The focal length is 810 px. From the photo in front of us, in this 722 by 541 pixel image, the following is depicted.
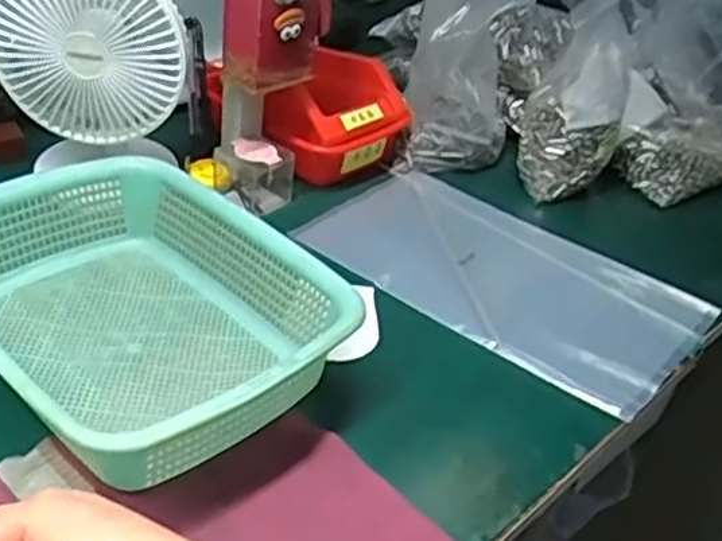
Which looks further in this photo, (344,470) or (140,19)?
(140,19)

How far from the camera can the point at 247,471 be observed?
51.2 cm

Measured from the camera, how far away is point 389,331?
0.654 meters

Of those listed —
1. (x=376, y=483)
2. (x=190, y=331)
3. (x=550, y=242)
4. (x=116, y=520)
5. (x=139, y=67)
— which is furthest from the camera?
(x=550, y=242)

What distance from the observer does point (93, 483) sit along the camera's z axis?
478mm

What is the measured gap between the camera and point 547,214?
32.81 inches

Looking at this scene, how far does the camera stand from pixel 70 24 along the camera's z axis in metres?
0.666

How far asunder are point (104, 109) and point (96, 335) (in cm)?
22.2

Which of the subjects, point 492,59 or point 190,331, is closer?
point 190,331

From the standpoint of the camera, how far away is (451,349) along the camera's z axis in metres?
0.645

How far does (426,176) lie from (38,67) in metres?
0.399

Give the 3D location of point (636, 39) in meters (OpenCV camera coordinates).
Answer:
(0.344, -0.289, 1.030)

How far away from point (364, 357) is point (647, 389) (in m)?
0.213

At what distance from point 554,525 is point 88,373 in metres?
0.594

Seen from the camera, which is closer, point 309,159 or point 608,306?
point 608,306

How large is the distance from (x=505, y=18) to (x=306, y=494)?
0.674m

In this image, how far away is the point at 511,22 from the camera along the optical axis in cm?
96.4

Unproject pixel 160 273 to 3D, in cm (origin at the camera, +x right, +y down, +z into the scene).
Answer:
(-16.6, 0.3, 66.1)

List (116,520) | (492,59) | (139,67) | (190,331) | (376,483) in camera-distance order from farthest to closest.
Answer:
1. (492,59)
2. (139,67)
3. (190,331)
4. (376,483)
5. (116,520)

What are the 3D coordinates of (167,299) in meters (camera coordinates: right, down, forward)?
(-0.155, 0.023, 0.639)

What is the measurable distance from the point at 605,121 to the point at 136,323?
19.72 inches

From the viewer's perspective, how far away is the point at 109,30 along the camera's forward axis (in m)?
0.668

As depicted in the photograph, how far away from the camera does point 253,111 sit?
2.578 feet
